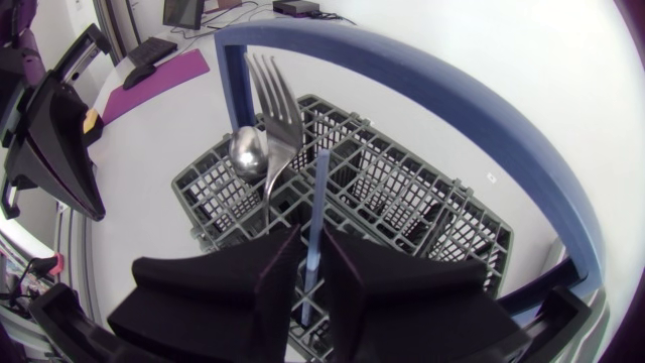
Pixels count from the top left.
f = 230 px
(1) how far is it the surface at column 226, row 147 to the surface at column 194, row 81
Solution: 44.1 cm
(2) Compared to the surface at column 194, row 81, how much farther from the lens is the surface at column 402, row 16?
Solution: 8.0 cm
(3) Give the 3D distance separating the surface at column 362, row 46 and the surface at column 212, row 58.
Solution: 66.2 cm
